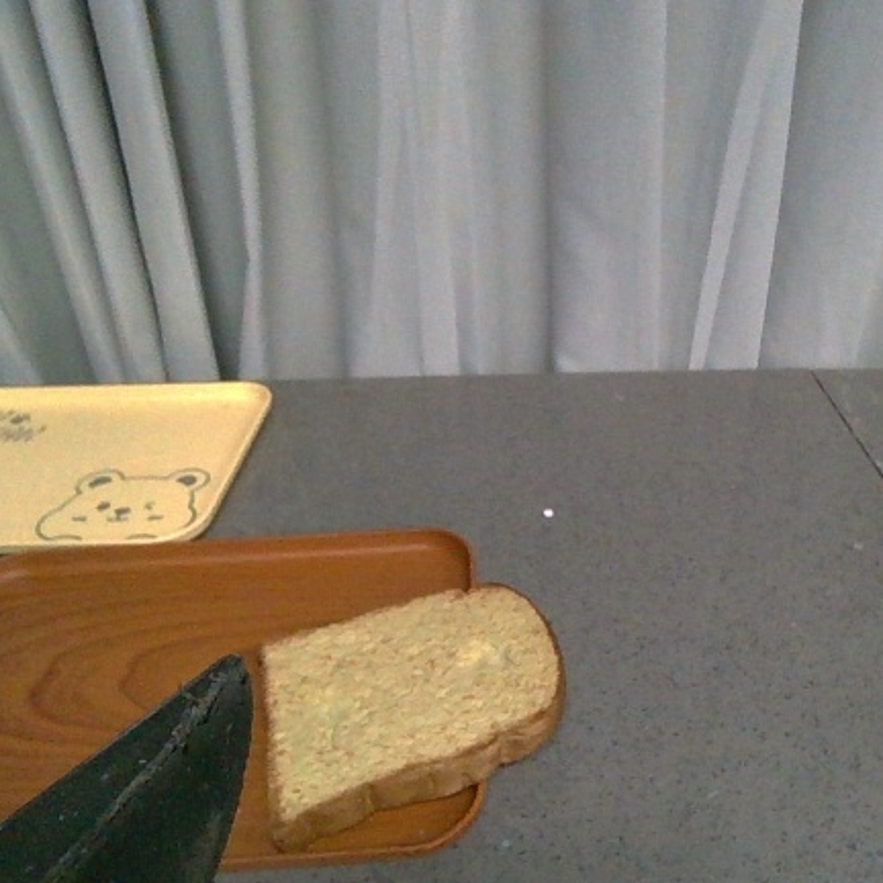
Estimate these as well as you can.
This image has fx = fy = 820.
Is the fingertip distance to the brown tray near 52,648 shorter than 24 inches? yes
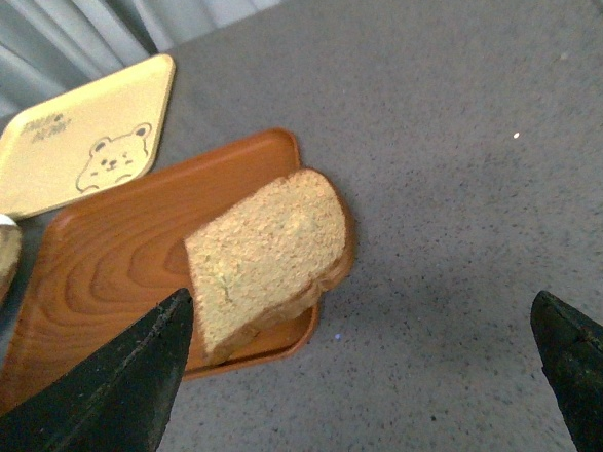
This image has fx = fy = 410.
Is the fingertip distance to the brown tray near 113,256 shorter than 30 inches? yes
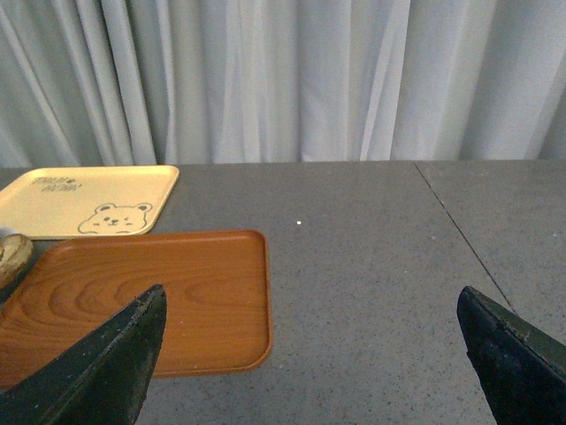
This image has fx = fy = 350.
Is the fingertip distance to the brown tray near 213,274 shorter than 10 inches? no
